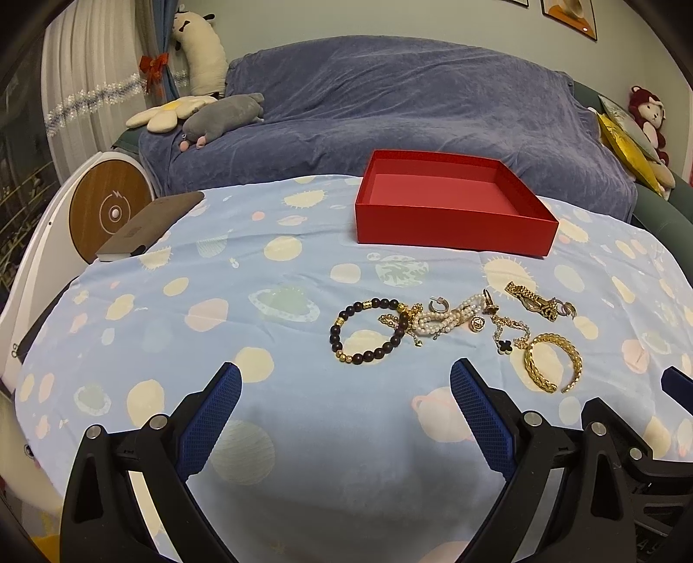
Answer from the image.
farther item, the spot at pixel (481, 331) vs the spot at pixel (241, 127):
the spot at pixel (241, 127)
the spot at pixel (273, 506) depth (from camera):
116 mm
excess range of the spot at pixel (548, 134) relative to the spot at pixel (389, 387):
627 mm
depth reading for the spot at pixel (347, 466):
136 mm
